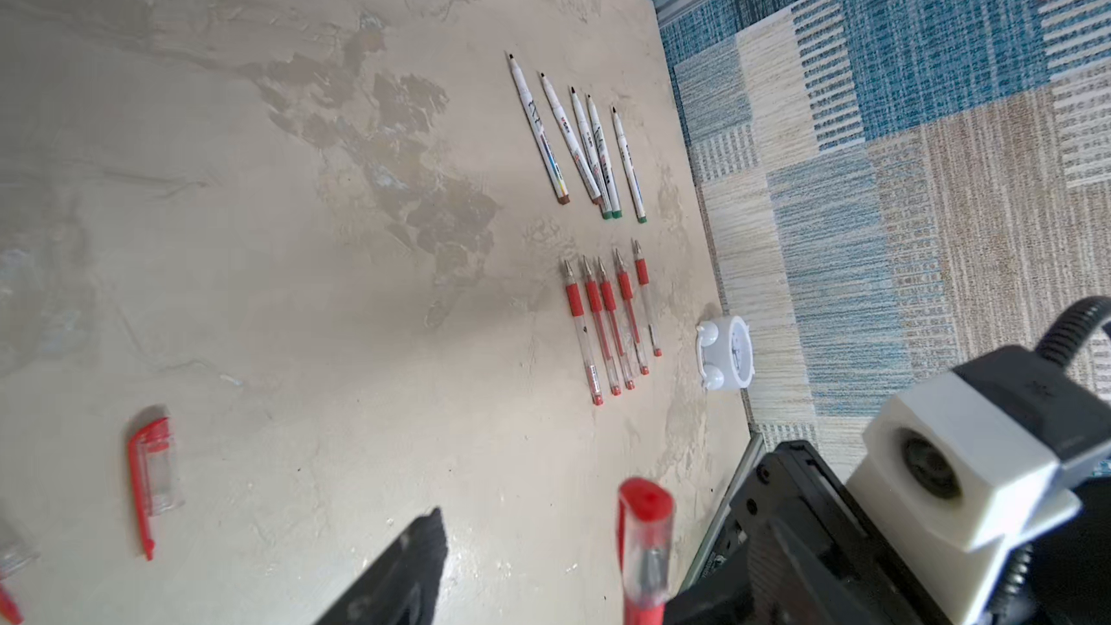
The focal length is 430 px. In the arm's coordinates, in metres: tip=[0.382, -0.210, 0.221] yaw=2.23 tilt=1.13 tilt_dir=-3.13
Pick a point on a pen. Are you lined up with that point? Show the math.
Pen: pixel (520, 83)
Going straight down, the gripper lands at: (273, 496)
Offset right in the picture ≈ 0.121 m
Offset up in the picture ≈ 0.323 m
Picture right, in the arm's axes = (cos(yaw), sin(yaw)) = (cos(2.23), sin(2.23)) = (-0.612, 0.790)
Picture up, in the arm's axes = (-sin(yaw), cos(yaw)) = (-0.790, -0.612)
Move = offset right * picture right + offset up * picture up = 0.121 * (-0.612, 0.790) + 0.323 * (-0.790, -0.612) = (-0.329, -0.102) m
New position = tip + move = (0.382, -0.210) + (-0.329, -0.102) = (0.053, -0.312) m
Distance to move = sqrt((-0.329)^2 + (-0.102)^2) = 0.344 m
Lined up (within 0.02 m)? 0.344 >= 0.02, so no
